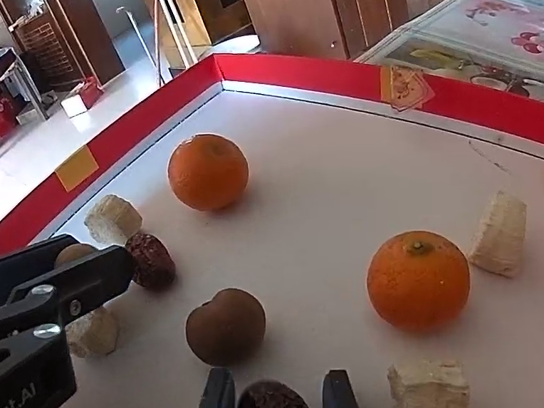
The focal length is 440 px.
The small round brown fruit @ (225, 328) width, in centimeters? Reply in plain English.
=> I'd put it at 2.6 centimeters.
I'd like to know which is nearer the camera: the red-rimmed white tray or the small round brown fruit @ (225, 328). Reply in plain English.
=> The small round brown fruit, it seems.
